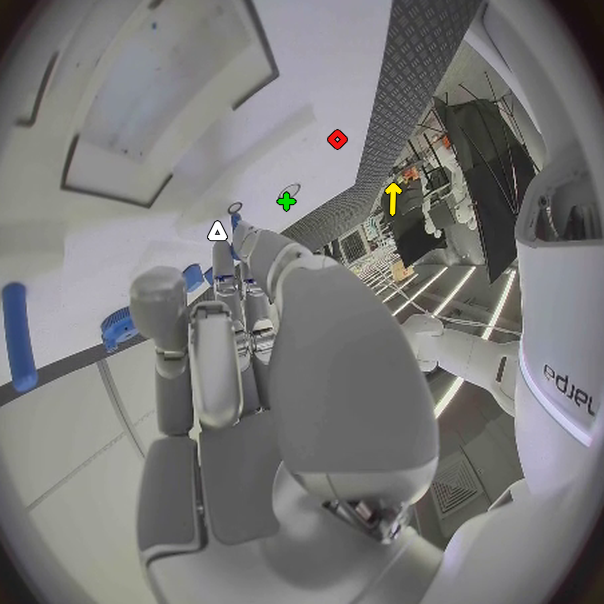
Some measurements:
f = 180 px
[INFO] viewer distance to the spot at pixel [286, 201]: 16.2 centimeters
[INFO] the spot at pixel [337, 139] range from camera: 11.2 centimeters
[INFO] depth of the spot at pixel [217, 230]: 13.8 centimeters
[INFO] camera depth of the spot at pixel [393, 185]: 148.6 centimeters
